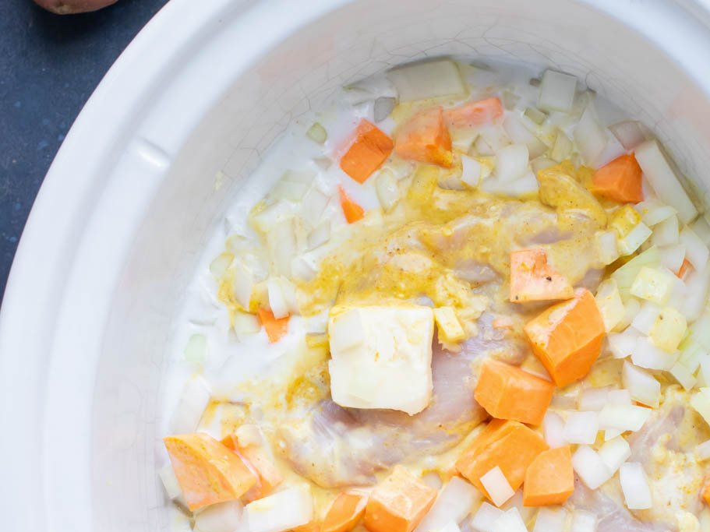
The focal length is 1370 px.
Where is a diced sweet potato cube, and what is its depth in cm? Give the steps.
Location: (568, 337)
Endpoints: (556, 382), (584, 290)
Span in pixels = sqrt((584 - 556)^2 + (382 - 290)^2) = 96 px
Real span: about 2.9 cm
Depth = focal length * real span / span in pixels = 1370 * 2.9 / 96 = 41.4 cm
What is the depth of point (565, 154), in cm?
43.7
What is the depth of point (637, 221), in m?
0.433
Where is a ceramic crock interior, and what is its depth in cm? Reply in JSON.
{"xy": [143, 505], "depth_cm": 41.9}
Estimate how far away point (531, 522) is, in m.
0.437
